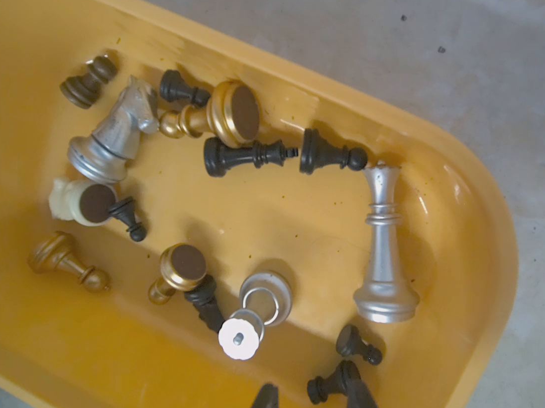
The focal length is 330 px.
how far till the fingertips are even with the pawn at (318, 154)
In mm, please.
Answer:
Around 91 mm.
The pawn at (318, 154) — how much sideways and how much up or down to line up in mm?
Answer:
0 mm right, then 31 mm up.
